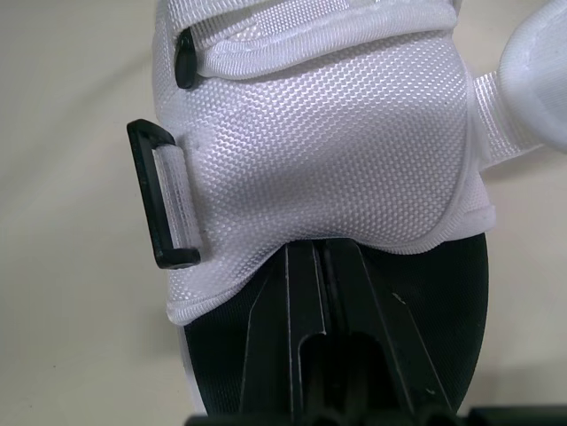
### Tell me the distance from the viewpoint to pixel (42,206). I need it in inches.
Measured from the camera, pixel (42,206) is 4.6 in away.

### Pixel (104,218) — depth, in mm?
Relative to the camera, pixel (104,218) sits at a depth of 116 mm.

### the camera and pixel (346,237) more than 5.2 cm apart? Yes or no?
yes

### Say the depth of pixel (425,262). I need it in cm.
Pixel (425,262) appears at a camera distance of 9.3 cm.

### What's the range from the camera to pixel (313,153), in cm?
From the viewpoint of this photo, pixel (313,153) is 7.8 cm away.

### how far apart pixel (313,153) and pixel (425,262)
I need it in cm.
The distance separating pixel (313,153) and pixel (425,262) is roughly 4.4 cm.

